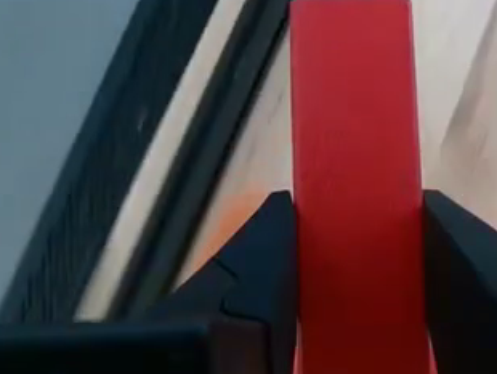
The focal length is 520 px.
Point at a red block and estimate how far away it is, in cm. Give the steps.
Position in the image: (351, 48)
Edges: (296, 197), (421, 192)
Apparent size = √((421 − 296)² + (197 − 192)²) = 125 px
Actual size ≈ 2.4 cm
Distance from the camera = focal length × actual size ÷ apparent size = 520 × 2.4 ÷ 125 = 10.0 cm
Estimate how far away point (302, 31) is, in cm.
10.7
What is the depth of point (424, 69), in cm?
25.3
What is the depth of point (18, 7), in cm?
142.2
